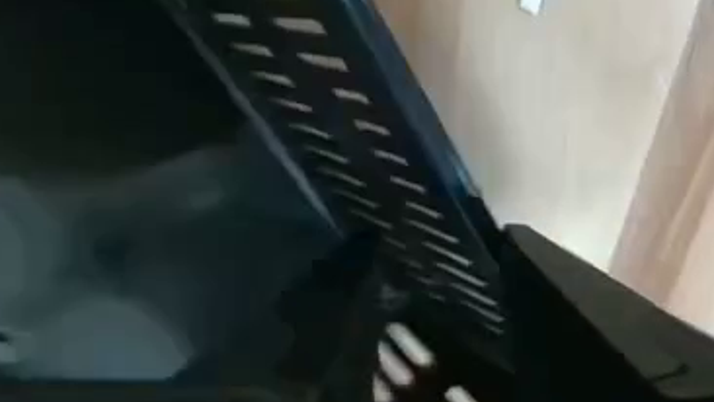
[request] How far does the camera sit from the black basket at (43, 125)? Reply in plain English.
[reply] I'd say 5.2 in.
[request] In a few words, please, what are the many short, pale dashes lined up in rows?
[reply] Slots in a black panel
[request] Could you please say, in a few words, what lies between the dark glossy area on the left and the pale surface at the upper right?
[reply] A black slotted panel
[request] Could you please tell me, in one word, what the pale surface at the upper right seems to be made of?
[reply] Wood
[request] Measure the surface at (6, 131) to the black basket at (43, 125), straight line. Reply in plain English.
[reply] It comes to 0.3 in.
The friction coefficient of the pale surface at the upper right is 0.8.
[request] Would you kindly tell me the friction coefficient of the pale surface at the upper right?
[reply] The friction coefficient of the pale surface is 0.8.
